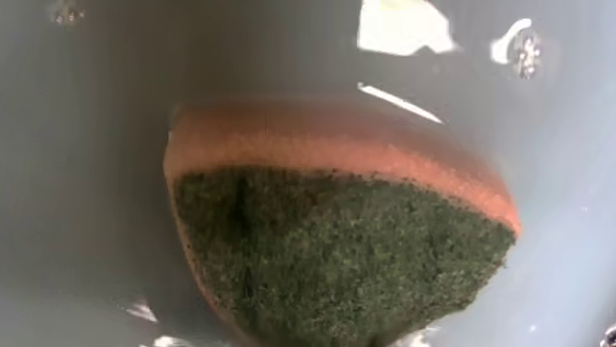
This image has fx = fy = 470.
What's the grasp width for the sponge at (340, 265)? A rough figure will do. I'd estimate 5 cm.
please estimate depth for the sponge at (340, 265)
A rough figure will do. I'd say 7 cm.
